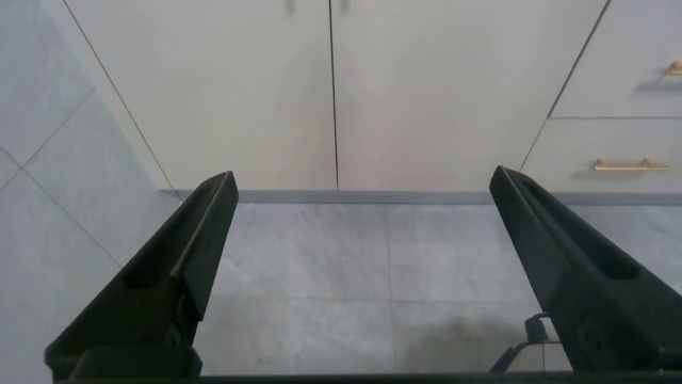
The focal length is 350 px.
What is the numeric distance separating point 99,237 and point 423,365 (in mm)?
743

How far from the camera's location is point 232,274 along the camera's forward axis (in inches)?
35.90

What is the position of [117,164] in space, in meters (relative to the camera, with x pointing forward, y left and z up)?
(0.770, 0.497, 0.070)

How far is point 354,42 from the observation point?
605 millimetres

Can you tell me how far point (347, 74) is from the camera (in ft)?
2.144

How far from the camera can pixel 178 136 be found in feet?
2.572

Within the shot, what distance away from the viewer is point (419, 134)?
2.507ft

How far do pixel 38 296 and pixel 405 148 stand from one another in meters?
0.746

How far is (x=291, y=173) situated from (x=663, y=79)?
0.776 meters

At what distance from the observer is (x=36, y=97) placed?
56.5 centimetres

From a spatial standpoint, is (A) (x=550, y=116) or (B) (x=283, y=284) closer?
(A) (x=550, y=116)

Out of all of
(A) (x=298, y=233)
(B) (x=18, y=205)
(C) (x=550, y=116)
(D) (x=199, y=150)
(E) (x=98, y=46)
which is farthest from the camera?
(A) (x=298, y=233)

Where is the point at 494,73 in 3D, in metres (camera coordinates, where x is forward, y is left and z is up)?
(0.643, -0.285, 0.228)

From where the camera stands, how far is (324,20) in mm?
579

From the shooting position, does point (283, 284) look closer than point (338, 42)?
No

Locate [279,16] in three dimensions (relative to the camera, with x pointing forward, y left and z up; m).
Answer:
(0.575, 0.102, 0.298)

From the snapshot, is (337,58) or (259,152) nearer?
(337,58)

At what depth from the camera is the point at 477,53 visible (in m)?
0.615

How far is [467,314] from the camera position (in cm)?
82.4

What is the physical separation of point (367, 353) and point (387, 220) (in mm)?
373

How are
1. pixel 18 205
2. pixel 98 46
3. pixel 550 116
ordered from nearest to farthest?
pixel 18 205 → pixel 98 46 → pixel 550 116

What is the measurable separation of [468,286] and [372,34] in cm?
62.4

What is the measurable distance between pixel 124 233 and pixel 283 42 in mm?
568
